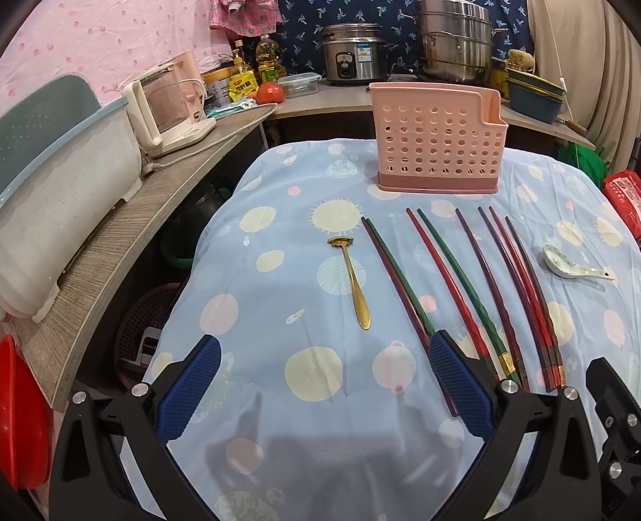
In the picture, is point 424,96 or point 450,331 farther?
point 424,96

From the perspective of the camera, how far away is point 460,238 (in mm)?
256

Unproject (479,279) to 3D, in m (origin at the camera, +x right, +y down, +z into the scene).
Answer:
(0.156, 0.019, 0.217)

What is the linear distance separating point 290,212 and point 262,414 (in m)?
0.25

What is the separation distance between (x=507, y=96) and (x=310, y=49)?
89.3 cm

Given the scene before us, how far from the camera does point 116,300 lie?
0.50 m

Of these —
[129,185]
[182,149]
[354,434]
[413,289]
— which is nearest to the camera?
[354,434]

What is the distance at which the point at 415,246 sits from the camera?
0.855 feet

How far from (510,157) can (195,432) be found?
1.910 feet

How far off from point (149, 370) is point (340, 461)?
0.20 metres

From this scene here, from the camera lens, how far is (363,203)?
1.068 feet

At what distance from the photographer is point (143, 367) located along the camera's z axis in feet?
1.33

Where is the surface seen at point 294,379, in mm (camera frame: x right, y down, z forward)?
(-21, 95, 187)

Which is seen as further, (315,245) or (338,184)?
(338,184)

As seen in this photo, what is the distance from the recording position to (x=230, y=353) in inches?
8.20

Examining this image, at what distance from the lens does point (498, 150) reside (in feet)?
0.85

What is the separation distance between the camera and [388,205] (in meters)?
0.32

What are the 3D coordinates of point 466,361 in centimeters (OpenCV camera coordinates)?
(5.5, 3.9, 8.0)

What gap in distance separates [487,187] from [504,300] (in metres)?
0.19

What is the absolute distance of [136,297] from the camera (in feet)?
1.79

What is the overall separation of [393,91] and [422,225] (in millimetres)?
164

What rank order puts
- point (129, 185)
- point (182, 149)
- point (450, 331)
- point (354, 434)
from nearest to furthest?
1. point (354, 434)
2. point (450, 331)
3. point (129, 185)
4. point (182, 149)

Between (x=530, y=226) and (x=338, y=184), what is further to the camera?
(x=338, y=184)
